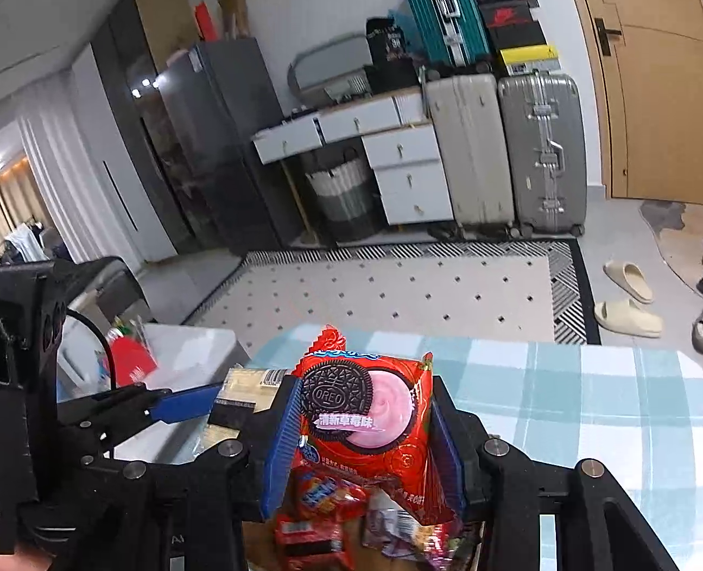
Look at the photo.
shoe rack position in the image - not in view
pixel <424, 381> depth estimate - 0.1 m
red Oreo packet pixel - <368, 416>
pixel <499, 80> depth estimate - 1.2 m
